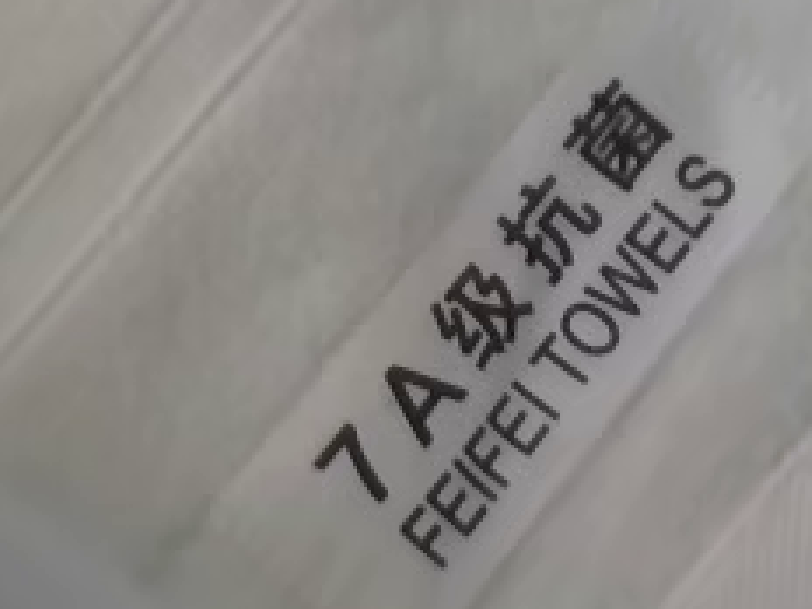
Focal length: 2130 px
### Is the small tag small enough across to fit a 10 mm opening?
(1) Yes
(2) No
2

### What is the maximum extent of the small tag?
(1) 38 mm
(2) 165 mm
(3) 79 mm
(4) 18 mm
3

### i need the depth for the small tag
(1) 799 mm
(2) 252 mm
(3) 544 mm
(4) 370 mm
2

